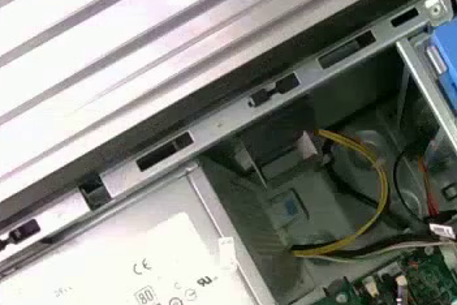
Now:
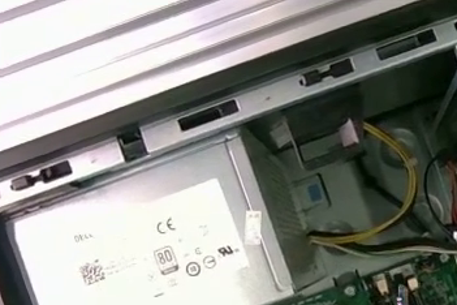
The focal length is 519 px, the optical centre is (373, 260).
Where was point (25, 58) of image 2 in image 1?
out of view
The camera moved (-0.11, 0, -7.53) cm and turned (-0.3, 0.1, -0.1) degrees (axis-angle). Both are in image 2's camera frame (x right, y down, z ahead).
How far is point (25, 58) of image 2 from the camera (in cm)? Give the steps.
Match in image 1: out of view, so can't triangulate
Depth by eye: about 21.2 cm
